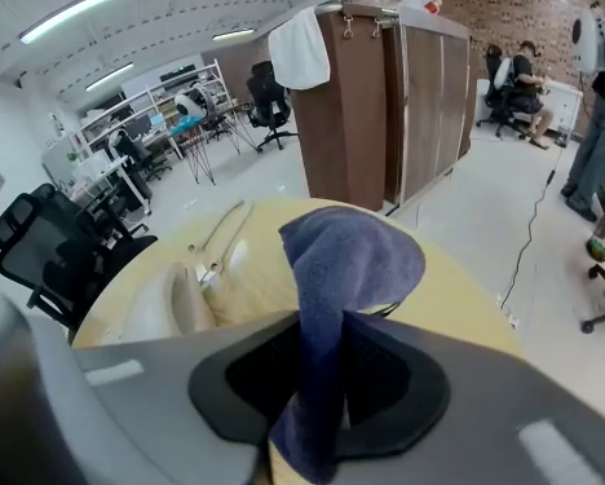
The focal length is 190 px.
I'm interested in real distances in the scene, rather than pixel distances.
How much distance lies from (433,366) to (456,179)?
173.9 cm

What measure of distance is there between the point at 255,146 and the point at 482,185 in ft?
9.453

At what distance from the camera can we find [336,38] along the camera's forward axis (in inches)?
14.02

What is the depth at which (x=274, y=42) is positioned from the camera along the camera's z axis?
19.10 inches

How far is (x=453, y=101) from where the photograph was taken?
70.3 cm

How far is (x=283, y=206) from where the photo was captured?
0.303m

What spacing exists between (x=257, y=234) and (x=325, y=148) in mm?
589

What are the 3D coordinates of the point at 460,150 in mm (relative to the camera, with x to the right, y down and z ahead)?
(1137, -637, 1030)

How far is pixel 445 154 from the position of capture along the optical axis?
3.024 feet

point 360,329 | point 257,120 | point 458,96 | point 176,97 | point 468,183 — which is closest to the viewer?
point 360,329

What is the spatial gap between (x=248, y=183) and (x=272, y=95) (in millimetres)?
1179

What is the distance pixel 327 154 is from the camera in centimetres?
72.2

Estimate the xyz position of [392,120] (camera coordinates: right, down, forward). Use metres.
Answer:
(0.356, -0.484, 0.633)

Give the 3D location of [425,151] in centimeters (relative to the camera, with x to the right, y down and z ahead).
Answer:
(62.6, -45.1, 80.1)

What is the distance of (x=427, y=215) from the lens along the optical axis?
1.089 meters

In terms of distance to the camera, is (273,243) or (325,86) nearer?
(273,243)

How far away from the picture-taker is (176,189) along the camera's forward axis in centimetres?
251.0

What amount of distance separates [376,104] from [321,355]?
0.770m

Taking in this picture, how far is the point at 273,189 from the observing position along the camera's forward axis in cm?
183.2

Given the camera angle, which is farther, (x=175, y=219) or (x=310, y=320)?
(x=175, y=219)

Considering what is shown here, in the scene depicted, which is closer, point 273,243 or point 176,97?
point 273,243

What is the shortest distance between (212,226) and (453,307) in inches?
13.07

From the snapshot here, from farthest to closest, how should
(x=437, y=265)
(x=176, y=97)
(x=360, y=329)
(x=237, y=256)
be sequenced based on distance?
(x=176, y=97), (x=237, y=256), (x=437, y=265), (x=360, y=329)
